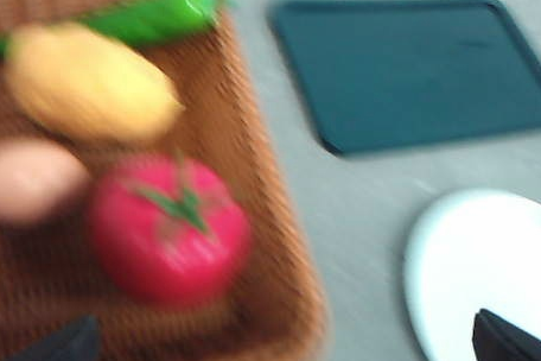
Q1. Ranking the pale pink fruit at [21, 181] and the green pepper at [142, 18] by distance from the camera, which comes out farther?
A1. The green pepper

Q2. Does the tomato at [170, 228] measure wider than 4 centimeters across?
A2. Yes

Q3. Quick one: depth of the tomato at [170, 228] in cm? Round it.
A3. Around 27 centimeters

